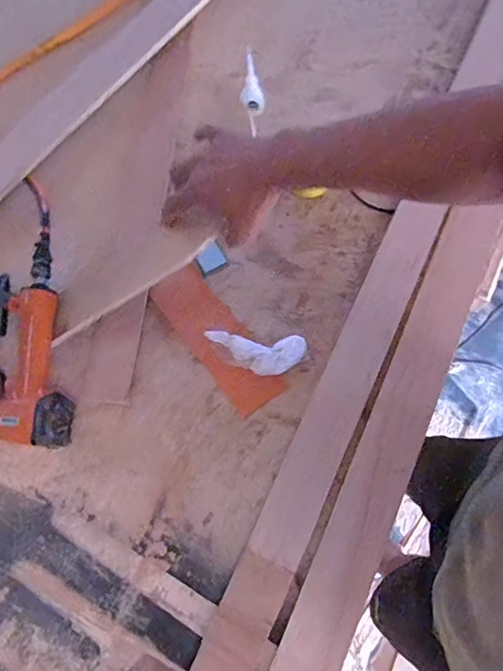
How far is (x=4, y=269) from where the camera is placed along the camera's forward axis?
63.5cm

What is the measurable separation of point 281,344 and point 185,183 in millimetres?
225

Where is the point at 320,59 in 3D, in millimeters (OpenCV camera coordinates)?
(112, -444, 761)

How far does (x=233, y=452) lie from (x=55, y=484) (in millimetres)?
226

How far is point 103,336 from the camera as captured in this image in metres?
0.615

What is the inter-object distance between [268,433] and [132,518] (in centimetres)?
19.5

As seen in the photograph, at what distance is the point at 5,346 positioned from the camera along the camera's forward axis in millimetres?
602

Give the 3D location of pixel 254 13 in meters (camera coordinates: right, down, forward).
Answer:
(0.005, -0.525, 0.774)

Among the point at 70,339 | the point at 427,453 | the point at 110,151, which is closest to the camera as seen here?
the point at 70,339

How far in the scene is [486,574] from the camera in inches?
13.27

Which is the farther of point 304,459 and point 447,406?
point 447,406

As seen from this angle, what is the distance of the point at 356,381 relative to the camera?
23.59 inches

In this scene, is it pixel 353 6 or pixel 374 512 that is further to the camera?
pixel 353 6

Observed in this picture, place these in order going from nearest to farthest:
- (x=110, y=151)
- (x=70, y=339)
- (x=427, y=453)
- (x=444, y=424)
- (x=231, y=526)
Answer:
1. (x=231, y=526)
2. (x=70, y=339)
3. (x=110, y=151)
4. (x=427, y=453)
5. (x=444, y=424)

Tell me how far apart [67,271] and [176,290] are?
0.509 ft

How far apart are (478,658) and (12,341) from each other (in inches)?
23.10

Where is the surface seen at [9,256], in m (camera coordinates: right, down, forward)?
(-0.324, -0.105, 0.633)

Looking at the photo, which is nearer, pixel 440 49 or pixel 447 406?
pixel 440 49

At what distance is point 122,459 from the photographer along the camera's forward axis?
1.893 ft

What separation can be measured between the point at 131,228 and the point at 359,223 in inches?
12.80

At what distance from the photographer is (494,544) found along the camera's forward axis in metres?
0.342

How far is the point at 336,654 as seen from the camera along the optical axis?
499 mm

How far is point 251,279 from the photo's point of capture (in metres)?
0.649
